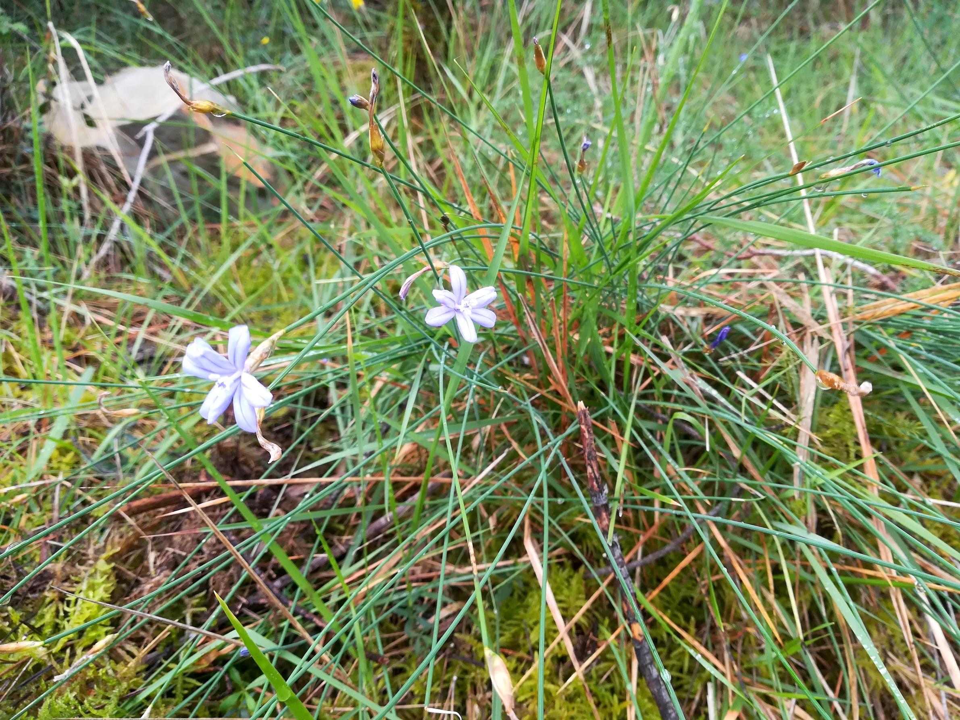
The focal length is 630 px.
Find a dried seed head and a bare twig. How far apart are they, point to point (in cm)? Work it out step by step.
Dried seed head: at (192, 103), depth ≈ 15.7 cm
Bare twig: at (237, 555), depth ≈ 16.1 cm
Gap across the image ≈ 11.4 cm
Depth gap = 16.1 − 15.7 = 0.4 cm
Straight-line distance = √(gap across the image² + depth gap²) = √(11.4² + 0.4²) = 11.4 cm
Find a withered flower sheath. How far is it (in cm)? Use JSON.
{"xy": [373, 121], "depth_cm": 15.2}
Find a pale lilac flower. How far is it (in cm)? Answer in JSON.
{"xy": [228, 379], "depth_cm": 13.8}
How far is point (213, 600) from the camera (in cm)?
21.4
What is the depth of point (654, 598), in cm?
20.9
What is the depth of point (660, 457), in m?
0.223
